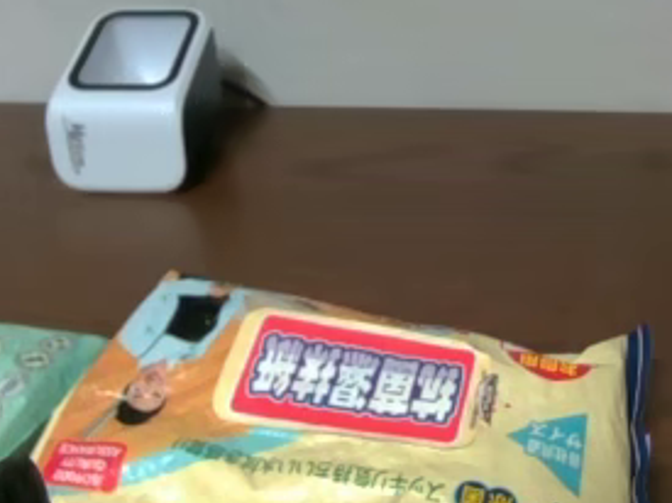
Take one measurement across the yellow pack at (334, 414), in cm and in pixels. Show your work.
Actual span ≈ 19.9 cm
Edge pixels: (102, 356), (647, 494)
Span in pixels = sqrt((647 - 102)^2 + (494 - 356)^2) = 562 px
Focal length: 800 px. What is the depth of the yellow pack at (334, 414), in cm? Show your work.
Depth = focal length * actual span / span in pixels = 800 * 19.9 / 562 = 28.3 cm
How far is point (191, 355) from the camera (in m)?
0.292
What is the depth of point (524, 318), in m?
0.383
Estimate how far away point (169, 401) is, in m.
0.279
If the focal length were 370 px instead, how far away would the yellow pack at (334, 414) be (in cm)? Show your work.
Depth = focal length * actual span / span in pixels = 370 * 19.9 / 562 = 13.1 cm
